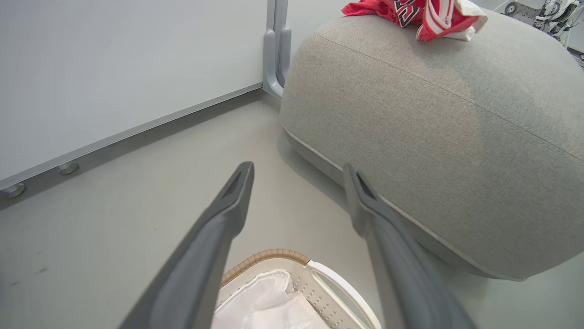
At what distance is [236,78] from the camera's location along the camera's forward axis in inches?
25.59

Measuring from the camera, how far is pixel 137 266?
37.8cm

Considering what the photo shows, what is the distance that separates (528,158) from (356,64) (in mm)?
262

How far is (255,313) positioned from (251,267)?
0.097 metres

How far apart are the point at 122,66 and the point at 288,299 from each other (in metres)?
0.518

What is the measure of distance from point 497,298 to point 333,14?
36.82 inches

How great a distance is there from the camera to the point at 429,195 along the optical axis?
0.347 m

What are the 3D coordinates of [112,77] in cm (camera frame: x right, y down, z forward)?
(-35.3, -15.5, 41.9)

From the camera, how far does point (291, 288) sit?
0.315m

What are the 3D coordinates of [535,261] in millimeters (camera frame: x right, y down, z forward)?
(352, 152, 297)

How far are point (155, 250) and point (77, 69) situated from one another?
0.352 m

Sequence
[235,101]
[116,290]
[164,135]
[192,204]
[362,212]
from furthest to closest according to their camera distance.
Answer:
1. [235,101]
2. [164,135]
3. [192,204]
4. [116,290]
5. [362,212]

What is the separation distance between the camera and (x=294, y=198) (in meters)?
0.527

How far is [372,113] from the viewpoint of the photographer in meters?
0.353

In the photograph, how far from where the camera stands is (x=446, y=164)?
1.026 feet

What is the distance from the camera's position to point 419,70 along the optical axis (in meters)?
0.319

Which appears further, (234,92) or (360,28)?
(234,92)

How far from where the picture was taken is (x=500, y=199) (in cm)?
28.8

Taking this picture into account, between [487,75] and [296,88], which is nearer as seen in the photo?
[487,75]

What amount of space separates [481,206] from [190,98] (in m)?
0.638

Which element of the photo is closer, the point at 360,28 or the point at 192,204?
the point at 360,28

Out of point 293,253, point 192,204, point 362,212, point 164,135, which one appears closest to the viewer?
point 362,212

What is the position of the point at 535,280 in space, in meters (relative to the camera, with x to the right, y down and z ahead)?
(0.549, 0.280, 0.460)
